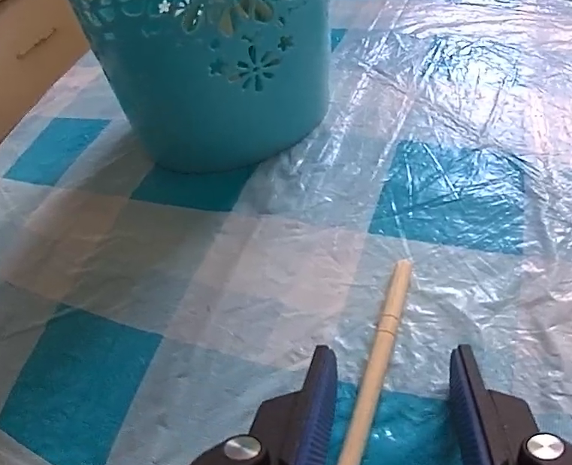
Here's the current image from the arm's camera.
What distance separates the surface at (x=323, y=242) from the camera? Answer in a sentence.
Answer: Its depth is about 16.3 cm.
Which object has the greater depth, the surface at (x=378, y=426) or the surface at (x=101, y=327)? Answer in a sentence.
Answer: The surface at (x=101, y=327) lies farther out.
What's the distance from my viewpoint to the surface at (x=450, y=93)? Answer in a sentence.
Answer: That's 21.2 cm.
